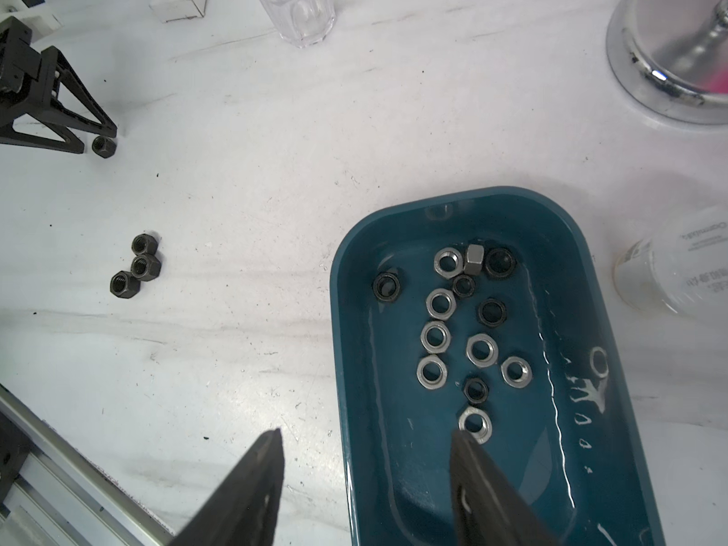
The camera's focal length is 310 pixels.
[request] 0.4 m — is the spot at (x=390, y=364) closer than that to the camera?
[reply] yes
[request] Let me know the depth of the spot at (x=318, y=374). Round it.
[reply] about 27 cm
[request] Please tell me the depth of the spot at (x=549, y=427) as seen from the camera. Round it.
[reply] about 22 cm
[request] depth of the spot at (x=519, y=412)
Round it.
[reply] about 23 cm
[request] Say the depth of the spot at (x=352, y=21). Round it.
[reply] about 33 cm
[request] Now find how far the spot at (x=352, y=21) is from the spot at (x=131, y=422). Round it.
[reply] about 44 cm
